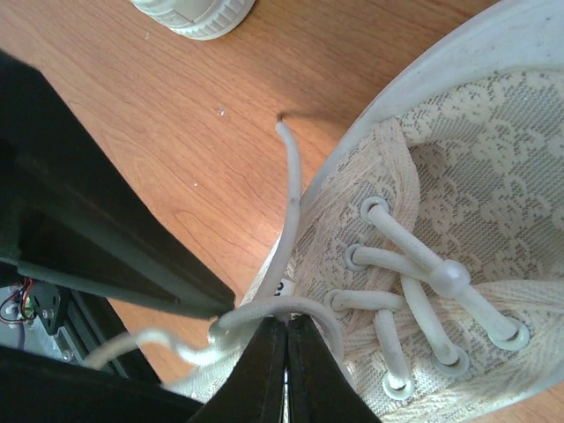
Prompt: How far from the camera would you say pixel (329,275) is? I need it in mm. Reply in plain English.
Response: Pixel (329,275) is at a depth of 112mm.

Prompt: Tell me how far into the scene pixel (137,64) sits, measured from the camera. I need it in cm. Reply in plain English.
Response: The range from the camera to pixel (137,64) is 24.6cm.

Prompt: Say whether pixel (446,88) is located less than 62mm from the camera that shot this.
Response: no

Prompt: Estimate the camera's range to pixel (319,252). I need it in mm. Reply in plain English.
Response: The z-distance from the camera to pixel (319,252) is 114mm.

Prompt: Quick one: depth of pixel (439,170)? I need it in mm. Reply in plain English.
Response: Pixel (439,170) is at a depth of 107mm.

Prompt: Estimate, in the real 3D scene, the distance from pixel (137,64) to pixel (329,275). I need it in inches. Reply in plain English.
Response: Going straight from pixel (137,64) to pixel (329,275) covers 8.6in.

